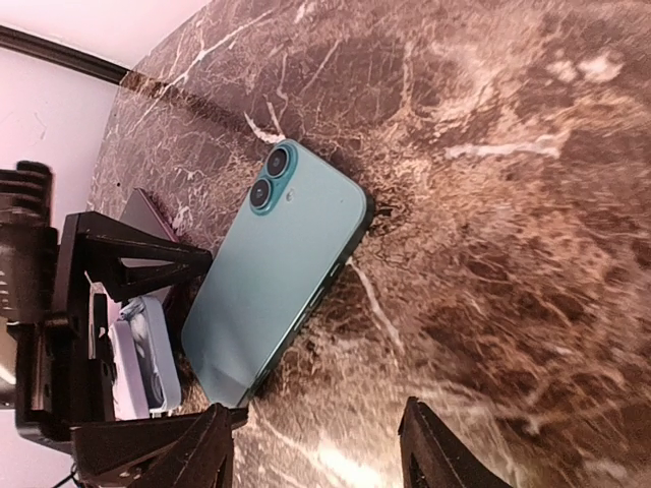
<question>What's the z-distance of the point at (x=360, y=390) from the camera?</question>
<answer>Maybe 129 millimeters.</answer>
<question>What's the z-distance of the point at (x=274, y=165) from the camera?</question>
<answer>Maybe 167 millimeters.</answer>
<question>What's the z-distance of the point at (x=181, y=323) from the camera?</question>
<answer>Maybe 224 millimeters.</answer>
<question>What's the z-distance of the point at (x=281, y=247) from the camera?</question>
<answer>Maybe 159 millimeters.</answer>
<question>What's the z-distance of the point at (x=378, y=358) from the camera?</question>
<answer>Maybe 126 millimeters.</answer>
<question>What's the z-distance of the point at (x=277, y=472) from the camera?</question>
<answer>Maybe 151 millimeters.</answer>
